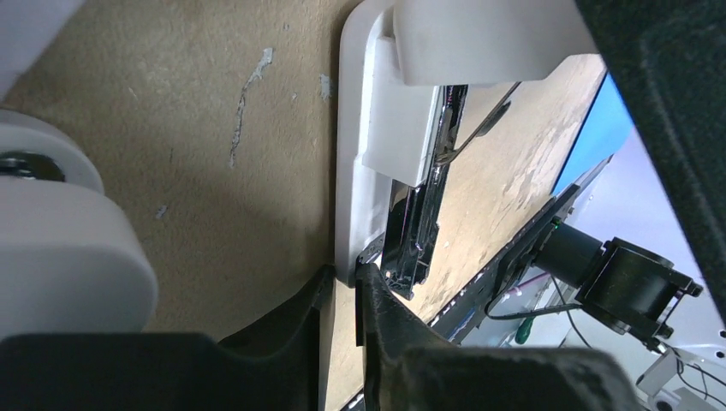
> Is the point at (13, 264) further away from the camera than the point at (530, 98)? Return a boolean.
false
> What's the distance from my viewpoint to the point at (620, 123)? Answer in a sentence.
The point at (620, 123) sits about 18.2 inches away.
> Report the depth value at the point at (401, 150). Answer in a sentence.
Its depth is about 4.2 inches.
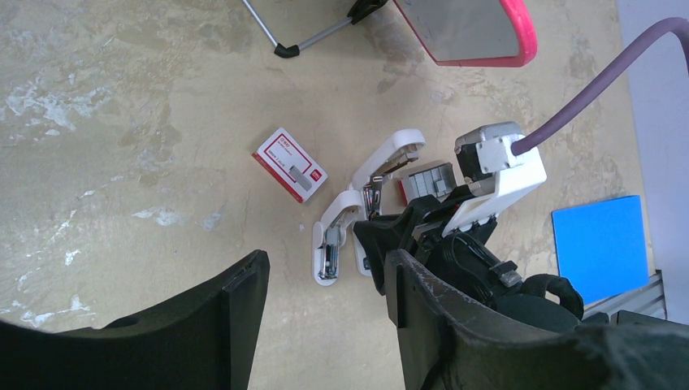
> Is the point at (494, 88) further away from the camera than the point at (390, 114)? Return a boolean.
true
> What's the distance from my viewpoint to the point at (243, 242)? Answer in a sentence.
The point at (243, 242) sits about 13.1 inches away.
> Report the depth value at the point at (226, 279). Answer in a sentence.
Its depth is about 4.1 inches.
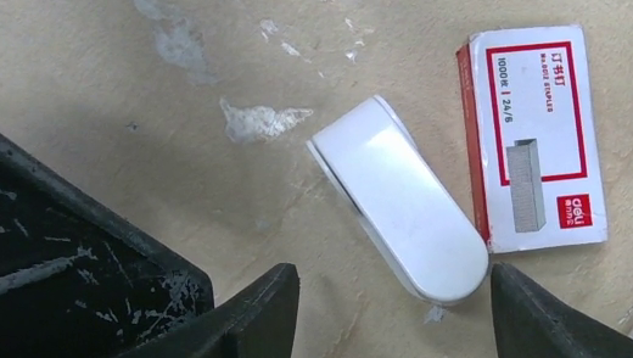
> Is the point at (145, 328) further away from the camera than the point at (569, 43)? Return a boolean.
false
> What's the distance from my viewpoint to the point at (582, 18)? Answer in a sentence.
The point at (582, 18) sits about 6.8 inches away.
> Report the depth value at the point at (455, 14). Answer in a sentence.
Its depth is about 7.1 inches.
